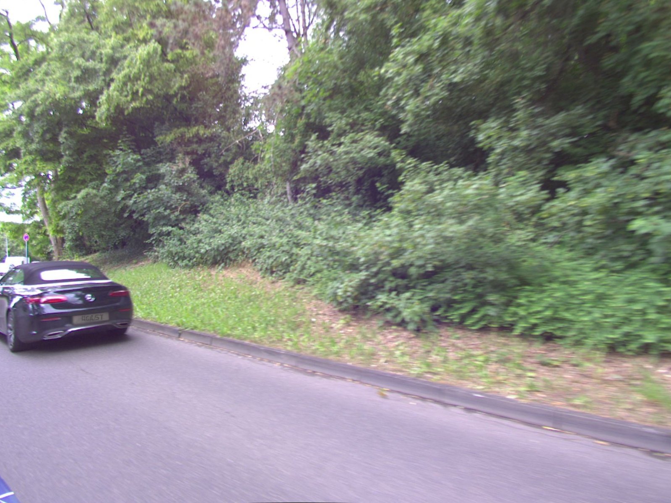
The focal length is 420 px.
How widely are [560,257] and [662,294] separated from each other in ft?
4.21

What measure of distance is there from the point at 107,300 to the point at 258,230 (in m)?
5.44

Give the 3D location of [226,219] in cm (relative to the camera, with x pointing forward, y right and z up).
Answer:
(1249, -333, 95)

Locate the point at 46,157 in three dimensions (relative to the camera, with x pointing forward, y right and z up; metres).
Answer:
(16.05, -11.67, 3.68)

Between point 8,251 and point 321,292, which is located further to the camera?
point 8,251

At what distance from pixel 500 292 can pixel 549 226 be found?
198cm

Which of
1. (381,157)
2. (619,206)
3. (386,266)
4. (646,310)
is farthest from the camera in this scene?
(381,157)

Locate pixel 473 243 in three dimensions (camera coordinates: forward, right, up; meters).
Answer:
(5.71, 1.81, 0.11)

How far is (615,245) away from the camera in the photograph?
5.78 metres

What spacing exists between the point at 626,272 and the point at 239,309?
19.5 ft

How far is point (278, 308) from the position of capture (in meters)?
7.55

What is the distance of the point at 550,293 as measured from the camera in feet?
17.6

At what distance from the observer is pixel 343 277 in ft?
24.2

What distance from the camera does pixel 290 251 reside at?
9519 millimetres

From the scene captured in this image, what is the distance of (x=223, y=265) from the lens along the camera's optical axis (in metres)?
11.5

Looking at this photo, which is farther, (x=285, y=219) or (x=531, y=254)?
(x=285, y=219)

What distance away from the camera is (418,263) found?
6246 mm

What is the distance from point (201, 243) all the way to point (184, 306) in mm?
4574

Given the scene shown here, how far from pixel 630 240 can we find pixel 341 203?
20.1ft

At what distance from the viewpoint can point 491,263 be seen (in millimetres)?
5784

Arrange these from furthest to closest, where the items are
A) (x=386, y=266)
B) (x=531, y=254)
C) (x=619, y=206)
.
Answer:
(x=386, y=266) → (x=531, y=254) → (x=619, y=206)

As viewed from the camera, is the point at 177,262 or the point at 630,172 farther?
the point at 177,262

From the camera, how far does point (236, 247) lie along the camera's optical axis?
39.2ft
